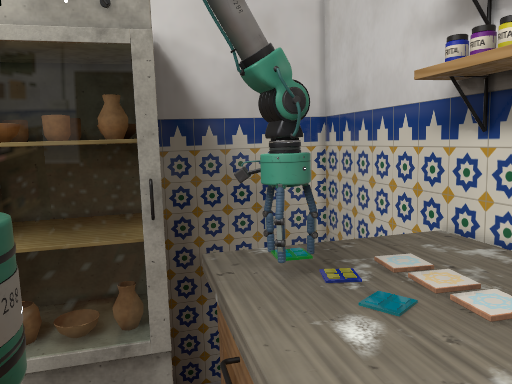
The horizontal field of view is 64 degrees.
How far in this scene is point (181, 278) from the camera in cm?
182.5

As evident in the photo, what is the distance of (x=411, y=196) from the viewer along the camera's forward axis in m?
1.324

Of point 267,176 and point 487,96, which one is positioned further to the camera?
point 487,96

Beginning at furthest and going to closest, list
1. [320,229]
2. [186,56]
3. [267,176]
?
1. [320,229]
2. [186,56]
3. [267,176]

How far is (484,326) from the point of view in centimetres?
58.9

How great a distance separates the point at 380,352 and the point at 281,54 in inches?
20.63

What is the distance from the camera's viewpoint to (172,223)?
5.863 ft

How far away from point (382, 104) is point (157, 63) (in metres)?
0.916

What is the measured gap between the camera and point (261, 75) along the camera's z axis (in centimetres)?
74.4

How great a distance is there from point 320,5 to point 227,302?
1575 mm

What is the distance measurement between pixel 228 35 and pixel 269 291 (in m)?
0.473

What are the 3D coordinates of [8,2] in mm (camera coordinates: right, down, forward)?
(-642, -492, 1066)

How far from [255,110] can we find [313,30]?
1.480 ft

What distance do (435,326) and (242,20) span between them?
0.588 meters

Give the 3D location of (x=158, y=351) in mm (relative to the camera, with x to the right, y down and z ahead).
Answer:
(-297, 486, 1253)

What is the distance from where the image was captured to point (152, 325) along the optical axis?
4.065ft

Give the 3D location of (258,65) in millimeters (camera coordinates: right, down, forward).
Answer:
(4, -227, 738)

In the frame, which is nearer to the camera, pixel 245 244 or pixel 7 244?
pixel 7 244

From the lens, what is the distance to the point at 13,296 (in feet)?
2.067

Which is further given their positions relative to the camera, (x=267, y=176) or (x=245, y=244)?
(x=245, y=244)

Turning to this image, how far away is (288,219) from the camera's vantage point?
192.5cm

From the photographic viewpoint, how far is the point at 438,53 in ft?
3.822

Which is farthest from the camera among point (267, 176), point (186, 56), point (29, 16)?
point (186, 56)
